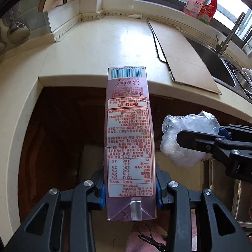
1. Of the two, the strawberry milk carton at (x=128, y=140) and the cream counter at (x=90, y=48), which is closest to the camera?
the strawberry milk carton
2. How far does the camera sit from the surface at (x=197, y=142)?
roughly 95 millimeters
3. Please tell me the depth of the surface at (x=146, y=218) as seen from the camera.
roughly 63 millimeters
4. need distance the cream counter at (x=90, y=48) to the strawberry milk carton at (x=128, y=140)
roughly 302 millimeters
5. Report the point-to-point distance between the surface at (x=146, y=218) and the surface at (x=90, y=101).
roughly 314 millimeters
